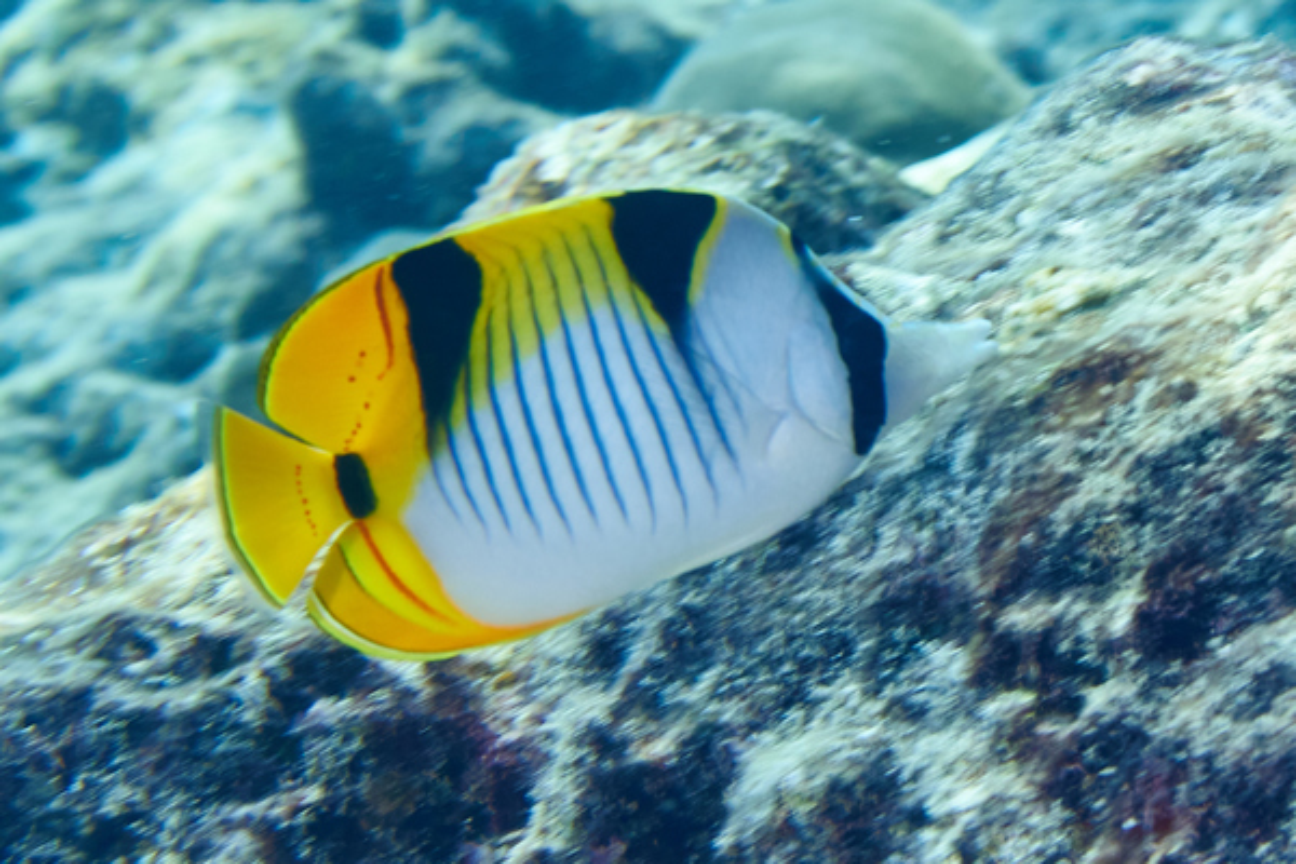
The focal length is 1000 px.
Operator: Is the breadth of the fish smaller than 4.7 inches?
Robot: Yes
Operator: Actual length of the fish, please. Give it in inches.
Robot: 5.8
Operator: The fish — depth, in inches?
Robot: 7.2
